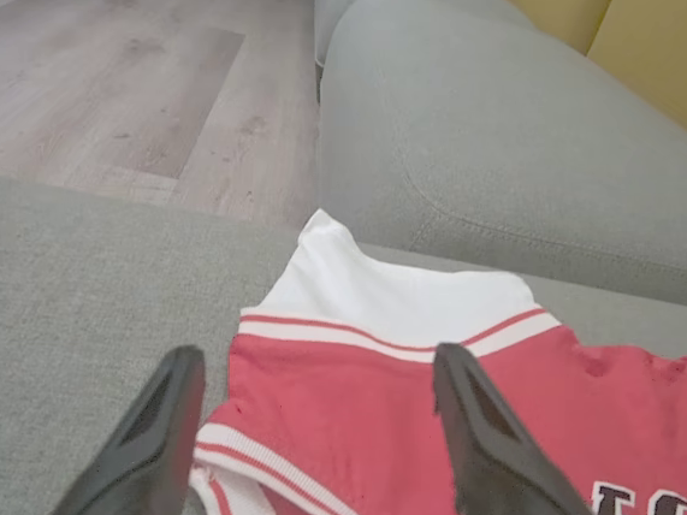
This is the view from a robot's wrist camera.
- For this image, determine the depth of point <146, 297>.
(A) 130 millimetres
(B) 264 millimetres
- B
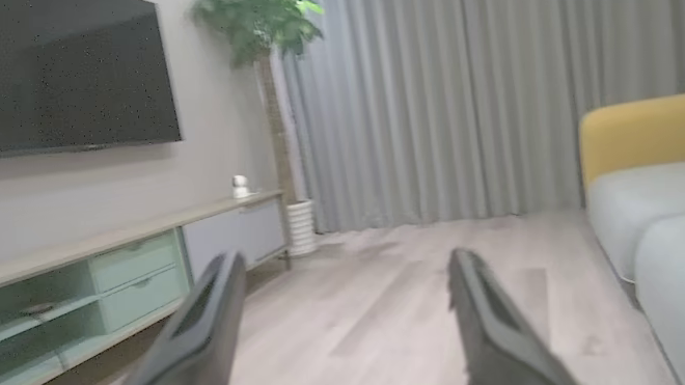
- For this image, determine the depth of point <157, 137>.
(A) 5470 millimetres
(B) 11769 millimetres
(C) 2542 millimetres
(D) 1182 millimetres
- C
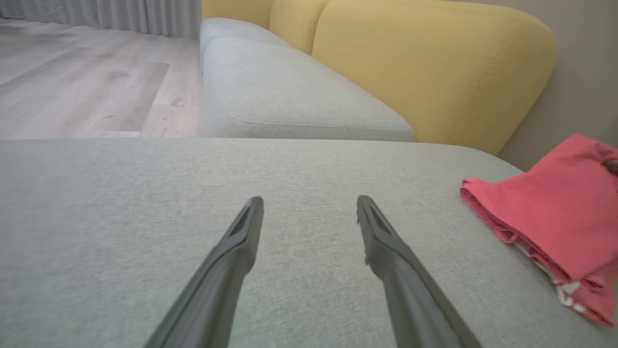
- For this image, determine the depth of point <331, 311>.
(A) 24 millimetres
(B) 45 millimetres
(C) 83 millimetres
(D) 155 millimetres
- D
